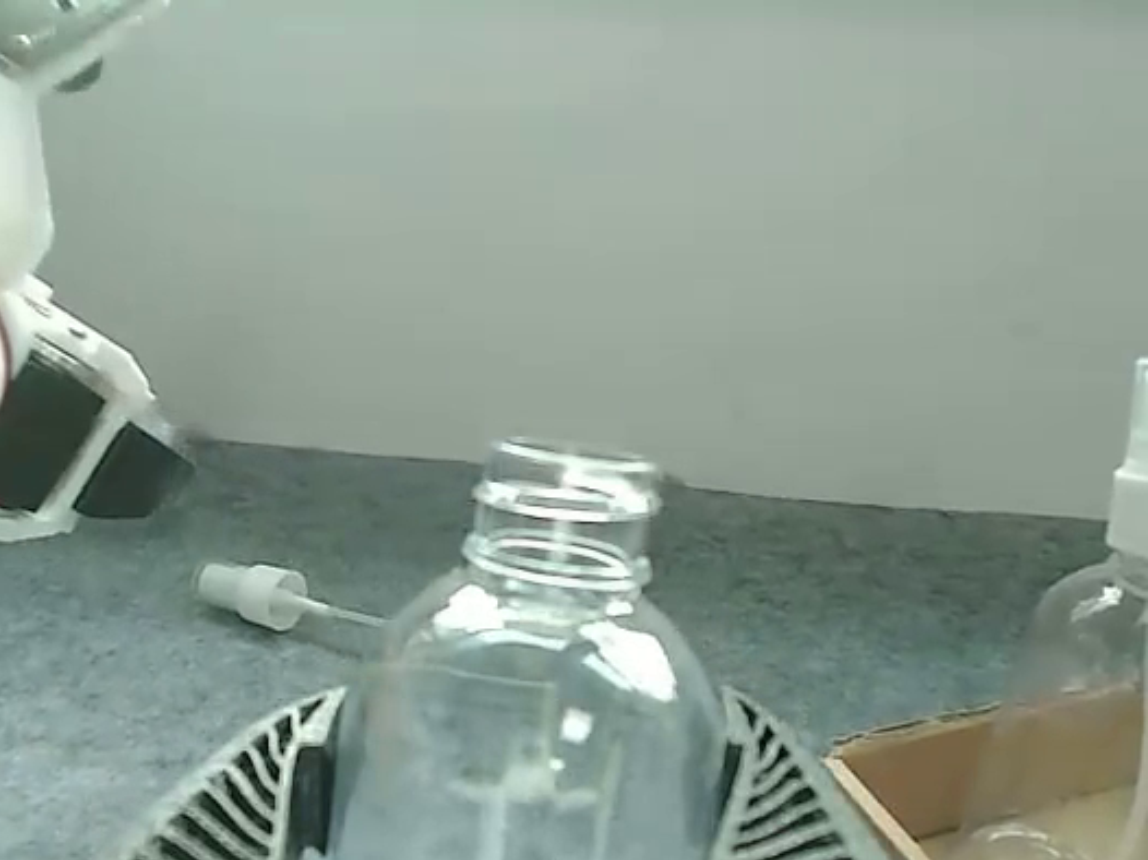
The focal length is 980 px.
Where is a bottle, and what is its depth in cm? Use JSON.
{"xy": [533, 730], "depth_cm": 12.4}
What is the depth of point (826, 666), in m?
0.35
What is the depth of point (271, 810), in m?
0.12
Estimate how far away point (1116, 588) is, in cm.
22.2
